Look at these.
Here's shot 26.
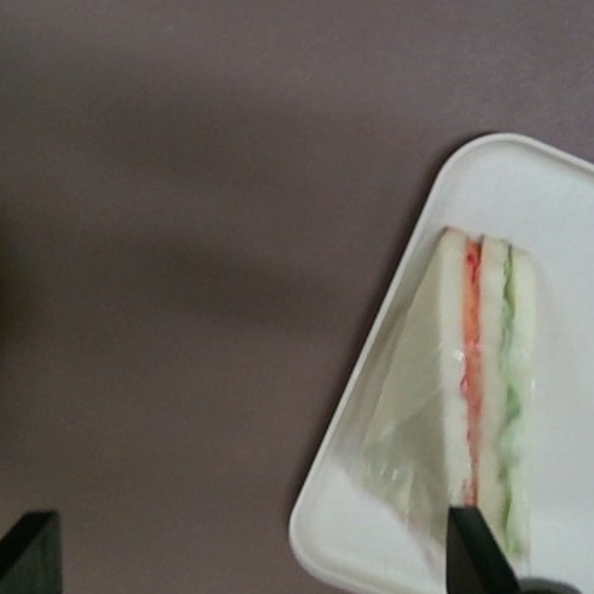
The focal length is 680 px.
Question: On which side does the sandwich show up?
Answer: right

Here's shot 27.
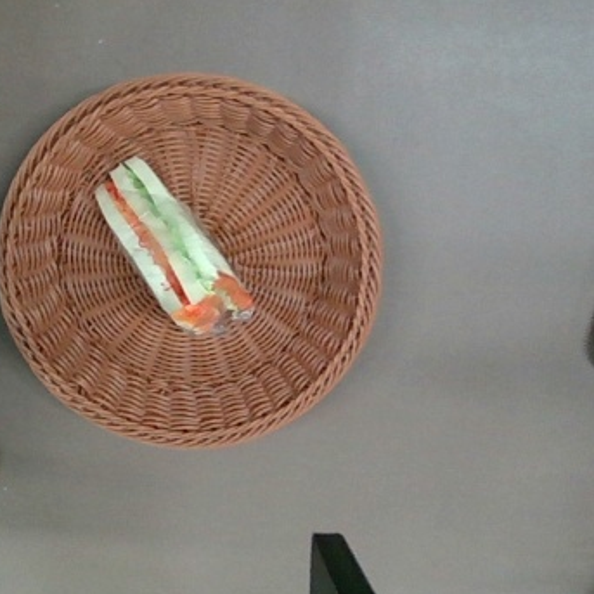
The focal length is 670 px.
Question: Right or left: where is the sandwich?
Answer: left

